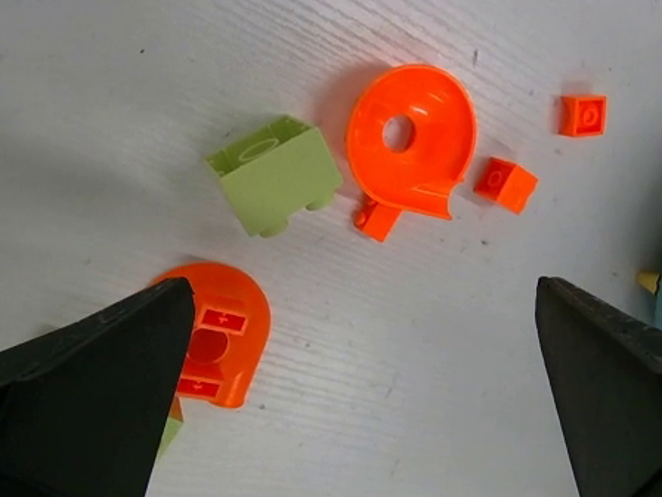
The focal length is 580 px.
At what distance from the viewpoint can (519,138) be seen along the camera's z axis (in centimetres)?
22.2

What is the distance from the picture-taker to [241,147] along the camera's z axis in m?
0.18

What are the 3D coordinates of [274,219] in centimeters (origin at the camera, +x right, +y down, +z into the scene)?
(-1.6, -0.8, 16.6)

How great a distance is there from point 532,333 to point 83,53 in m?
0.21

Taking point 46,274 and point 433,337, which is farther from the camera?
point 433,337

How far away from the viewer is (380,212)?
0.20m

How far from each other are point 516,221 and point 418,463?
115 mm

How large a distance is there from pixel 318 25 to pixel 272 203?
62mm

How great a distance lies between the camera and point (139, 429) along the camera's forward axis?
0.410 ft

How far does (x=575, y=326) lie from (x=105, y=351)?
0.303 ft

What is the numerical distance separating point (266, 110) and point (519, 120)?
10.0 centimetres

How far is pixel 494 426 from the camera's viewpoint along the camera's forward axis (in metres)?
0.27

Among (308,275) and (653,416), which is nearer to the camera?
(653,416)

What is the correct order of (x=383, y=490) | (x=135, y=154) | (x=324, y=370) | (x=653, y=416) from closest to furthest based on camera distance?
(x=653, y=416) < (x=135, y=154) < (x=324, y=370) < (x=383, y=490)

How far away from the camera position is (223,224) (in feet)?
0.63

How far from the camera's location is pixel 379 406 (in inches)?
9.41

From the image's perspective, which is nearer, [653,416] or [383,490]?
[653,416]

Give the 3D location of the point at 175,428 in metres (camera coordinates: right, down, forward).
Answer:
(-0.049, 0.057, 0.190)

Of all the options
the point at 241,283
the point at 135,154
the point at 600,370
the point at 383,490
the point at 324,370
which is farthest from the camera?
the point at 383,490

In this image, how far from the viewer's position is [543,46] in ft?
0.70

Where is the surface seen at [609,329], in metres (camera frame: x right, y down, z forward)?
(0.050, 0.015, 0.100)

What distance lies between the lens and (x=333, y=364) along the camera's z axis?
22.5cm
